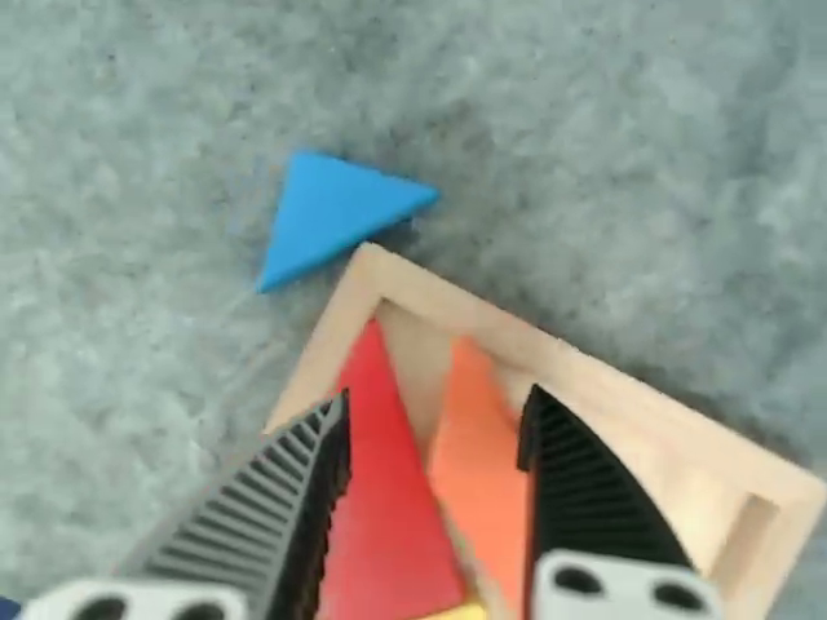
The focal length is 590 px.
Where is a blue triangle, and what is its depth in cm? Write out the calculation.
Location: (334, 203)
Edge pixels: (300, 153), (351, 247)
Size in pixels = √((351 − 300)² + (247 − 153)²) = 107 px
Physical size ≈ 2.6 cm
Depth = focal length × physical size ÷ size in pixels = 590 × 2.6 ÷ 107 = 14.3 cm
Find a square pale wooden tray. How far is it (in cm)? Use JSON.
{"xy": [742, 509], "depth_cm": 14.7}
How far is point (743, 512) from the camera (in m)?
0.146
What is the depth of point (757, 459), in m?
0.138
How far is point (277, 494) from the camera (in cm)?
9.1
